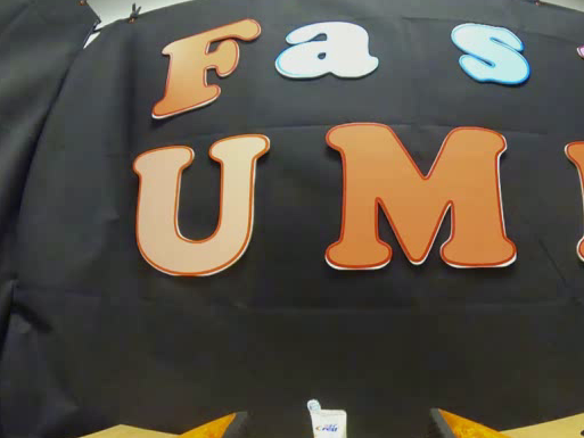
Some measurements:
**So how far away from us is the point at column 266, row 97 in this picture (cm)? Roughly is fine. Just the number.**
74

**So how far away from us is the point at column 477, row 356 in this picture (cm)? Roughly is fine. Just the number.**
55

**So how far away from us is the point at column 353, row 120 in this picture (cm)? Roughly is fine. Just the number.**
70

**So how far away from us is the point at column 437, row 131 in this picture (cm)? Roughly is fine. Just the number.**
66

**So how far away from us is the point at column 57, row 259 in this picture (cm)? Roughly is fine. Just the number.**
68

**So how far away from us is the point at column 327, row 81 in this picture (cm)? Roughly is fine. Just the number.**
73

